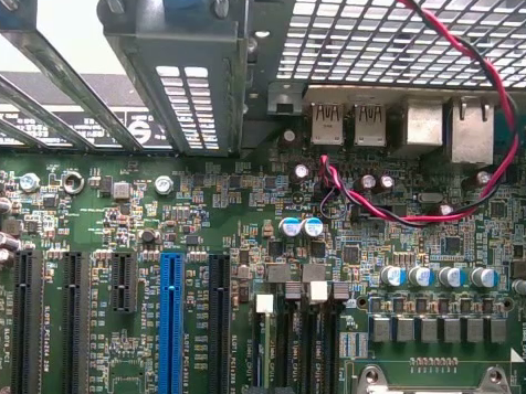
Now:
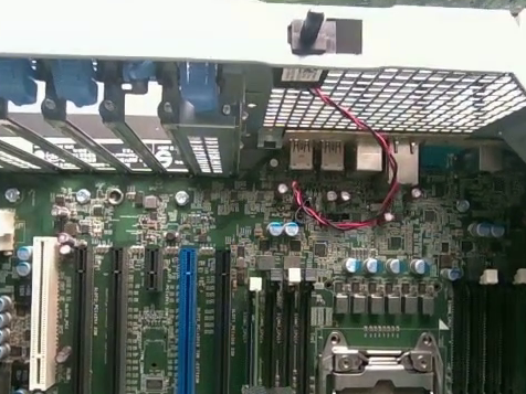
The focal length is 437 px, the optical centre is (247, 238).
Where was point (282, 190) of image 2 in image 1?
[300, 173]
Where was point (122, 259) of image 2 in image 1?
[80, 268]
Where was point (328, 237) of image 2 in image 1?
[362, 238]
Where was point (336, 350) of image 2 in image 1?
[373, 391]
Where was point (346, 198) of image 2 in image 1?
[388, 184]
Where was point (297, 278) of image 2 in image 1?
[322, 295]
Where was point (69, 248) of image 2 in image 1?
[6, 253]
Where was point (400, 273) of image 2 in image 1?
[460, 286]
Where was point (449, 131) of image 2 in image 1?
out of view
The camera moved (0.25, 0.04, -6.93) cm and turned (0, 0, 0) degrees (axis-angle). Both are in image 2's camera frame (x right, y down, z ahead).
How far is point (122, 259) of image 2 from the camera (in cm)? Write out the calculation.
Same point in image 1: (80, 268)
Lens distortion: small
With the camera's turn undone = (80, 268) rotated by (0, 0, 0) degrees = (80, 268)
Disparity in x = 80 - 122 = -42 px
Pixels from centre = 80 - 247 = -167 px
Depth = (focal length * move right - pixels from centre * move ahead) / disparity = (437 * 0.25 - (-167) * (-6.93)) / (-42) = (109.25 - 1157.31) / (-42) = -1048.06 / (-42) = 25.0 cm
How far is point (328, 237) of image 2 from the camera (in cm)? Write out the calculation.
Same point in image 1: (362, 238)
Lens distortion: small
With the camera's turn undone = (362, 238) rotated by (0, 0, 0) degrees = (362, 238)
Disparity in x = 362 - 328 = 34 px
Pixels from centre = 362 - 247 = 115 px
Depth = (focal length * move right - pixels from centre * move ahead) / disparity = (437 * 0.25 - 115 * (-6.93)) / 34 = (109.25 - (-796.95)) / 34 = 906.2 / 34 = 26.7 cm
